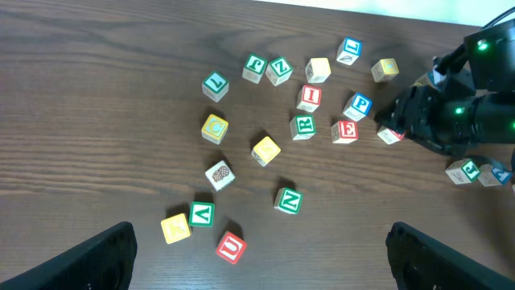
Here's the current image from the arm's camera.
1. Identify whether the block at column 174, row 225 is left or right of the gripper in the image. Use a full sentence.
To line up with the block at column 174, row 225, the gripper must shift left.
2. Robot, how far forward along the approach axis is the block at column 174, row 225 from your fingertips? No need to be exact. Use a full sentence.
Projected onto the approach axis, the distance from the fingertips to the block at column 174, row 225 comes to 0.18 m.
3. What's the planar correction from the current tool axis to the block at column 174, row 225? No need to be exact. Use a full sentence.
The in-plane displacement from the gripper axis to the block at column 174, row 225 amounts to 0.11 m to the left and 0.17 m down.
